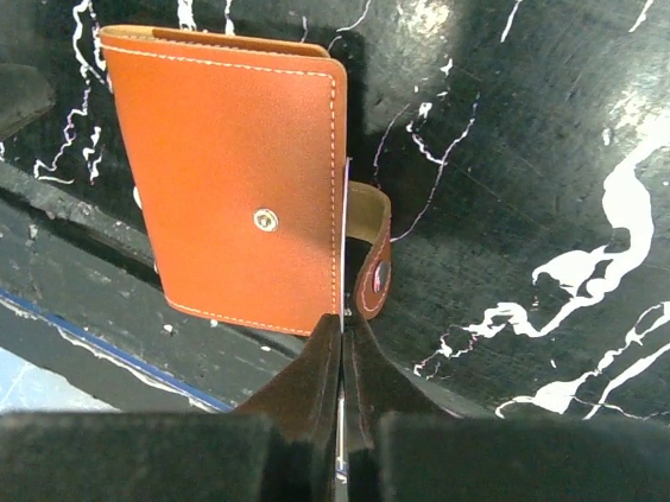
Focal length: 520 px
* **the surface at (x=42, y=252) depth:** 25.5 cm
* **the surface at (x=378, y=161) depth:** 16.3 cm
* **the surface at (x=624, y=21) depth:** 12.0 cm
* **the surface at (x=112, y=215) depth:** 21.8 cm
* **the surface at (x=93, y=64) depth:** 17.7 cm
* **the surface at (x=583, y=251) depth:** 15.7 cm
